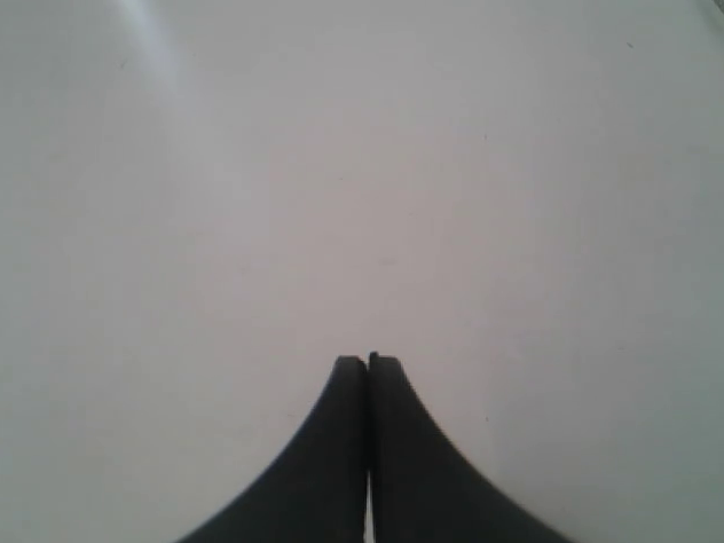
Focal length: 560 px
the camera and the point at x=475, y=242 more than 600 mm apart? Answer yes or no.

No.

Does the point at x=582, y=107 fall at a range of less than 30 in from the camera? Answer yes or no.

Yes.

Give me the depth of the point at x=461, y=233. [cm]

Approx. 28.2 cm.

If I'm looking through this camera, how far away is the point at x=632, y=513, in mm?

Approx. 196 mm.

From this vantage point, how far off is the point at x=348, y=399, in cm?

Approx. 9.6 cm.

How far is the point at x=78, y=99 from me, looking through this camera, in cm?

Approx. 41.4 cm.

